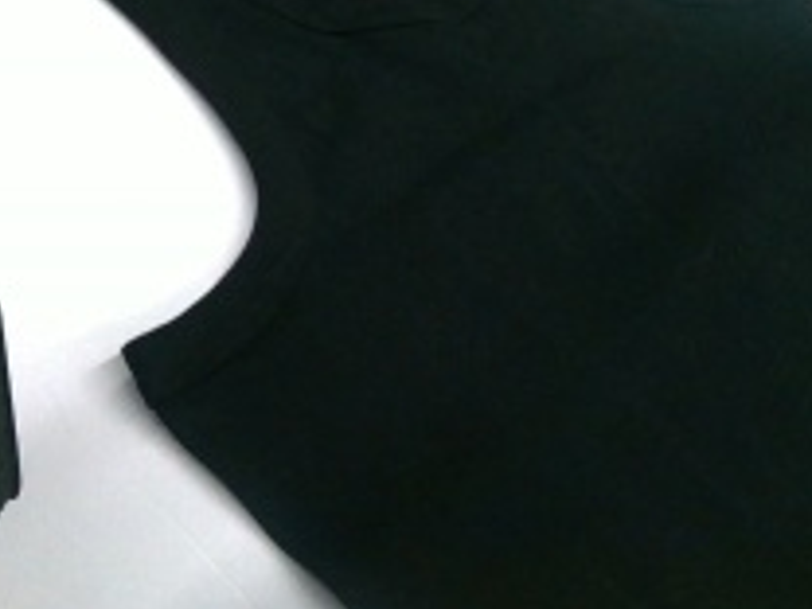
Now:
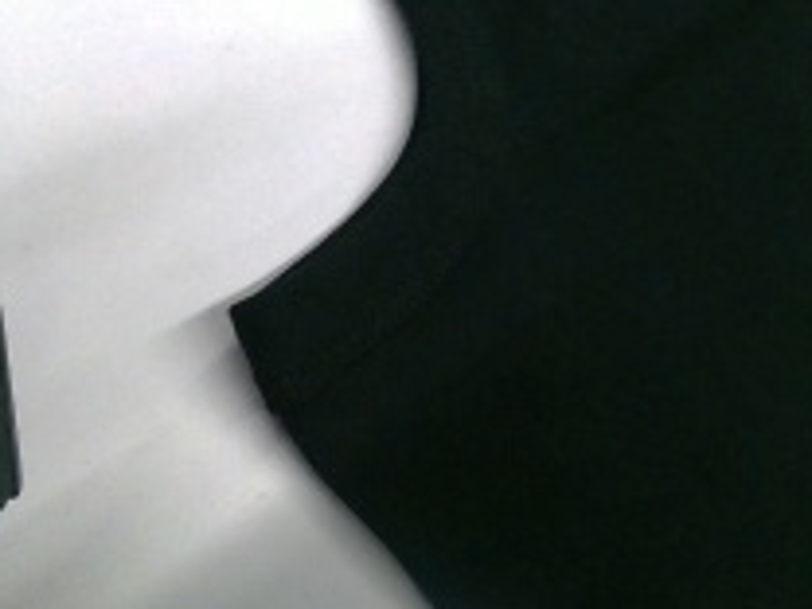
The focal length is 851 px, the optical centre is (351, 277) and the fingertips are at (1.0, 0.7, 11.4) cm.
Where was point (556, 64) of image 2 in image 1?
[354, 183]
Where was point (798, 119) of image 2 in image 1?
[534, 200]
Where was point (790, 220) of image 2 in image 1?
[522, 268]
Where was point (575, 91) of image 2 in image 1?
[367, 199]
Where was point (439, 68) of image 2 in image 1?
[270, 194]
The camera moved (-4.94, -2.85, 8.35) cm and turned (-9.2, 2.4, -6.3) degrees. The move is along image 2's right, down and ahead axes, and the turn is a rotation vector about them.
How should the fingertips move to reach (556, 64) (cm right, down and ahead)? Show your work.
Match in image 1: (354, 183)
Lens distortion: small
Corrected for the turn = (354, 183) rotated by (9.2, -2.4, 6.3) degrees = (336, 40)
Disparity in x = 336 − 556 = -220 px
Pixels from centre = 336 − 351 = -15 px
Depth = (focal length × move right − pixels from centre × move ahead) ÷ disparity = (851 × (-4.94) − (-15) × 8.35) ÷ (-220) = (-4203.94 − (-125.25)) ÷ (-220) = -4078.69 ÷ (-220) = 18.5 cm
Right of the camera = (x − centre x) × depth ÷ focal length = (556 − 351) × 18.5 ÷ 851 = 4.5 cm
Down from the camera = (y − centre y) × depth ÷ focal length = (64 − 277) × 18.5 ÷ 851 = -4.6 cm
Offset = (right, down, depth) − fingertips = (4.5, -4.6, 18.5) − (1.0, 0.7, 11.4) = (3.5, -5.3, 7.1) cm
Between the fingers? no
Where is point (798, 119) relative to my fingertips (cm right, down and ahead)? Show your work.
Match in image 1: (534, 200)
Lens distortion: small
Corrected for the turn = (534, 200) rotated by (9.2, -2.4, 6.3) degrees = (516, 80)
Disparity in x = 516 − 798 = -282 px
Pixels from centre = 516 − 351 = 165 px
Depth = (focal length × move right − pixels from centre × move ahead) ÷ disparity = (851 × (-4.94) − 165 × 8.35) ÷ (-282) = (-4203.94 − 1377.75) ÷ (-282) = -5581.69 ÷ (-282) = 19.8 cm
Right of the camera = (x − centre x) × depth ÷ focal length = (798 − 351) × 19.8 ÷ 851 = 10.4 cm
Down from the camera = (y − centre y) × depth ÷ focal length = (119 − 277) × 19.8 ÷ 851 = -3.7 cm
Offset = (right, down, depth) − fingertips = (10.4, -3.7, 19.8) − (1.0, 0.7, 11.4) = (9.4, -4.4, 8.4) cm
Between the fingers? no
